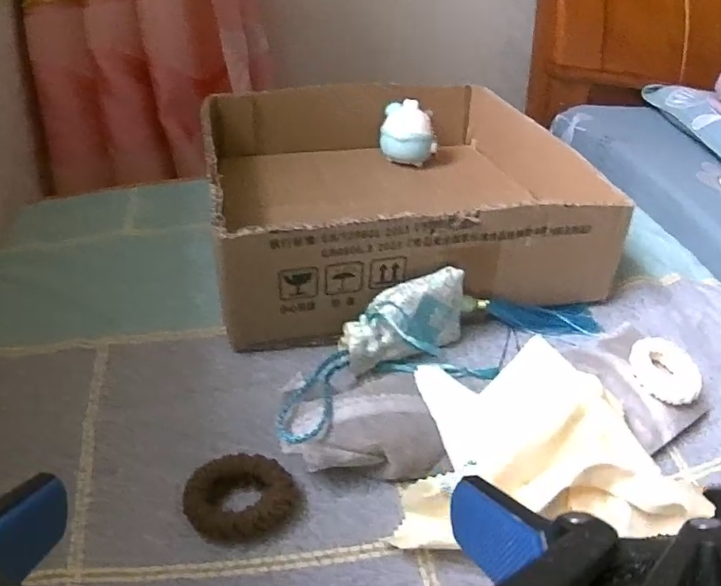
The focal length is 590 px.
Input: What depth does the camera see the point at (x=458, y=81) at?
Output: I'd say 49 in.
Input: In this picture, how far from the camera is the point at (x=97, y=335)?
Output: It's 13 in away.
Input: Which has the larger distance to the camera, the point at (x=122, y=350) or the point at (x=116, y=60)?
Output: The point at (x=116, y=60) is deeper.
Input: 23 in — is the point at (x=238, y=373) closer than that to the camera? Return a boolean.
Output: True
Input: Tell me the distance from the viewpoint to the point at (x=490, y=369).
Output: About 13 in.
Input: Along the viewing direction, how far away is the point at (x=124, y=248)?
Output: Around 16 in.
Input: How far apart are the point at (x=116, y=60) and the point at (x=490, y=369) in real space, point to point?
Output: Estimated: 23 in.
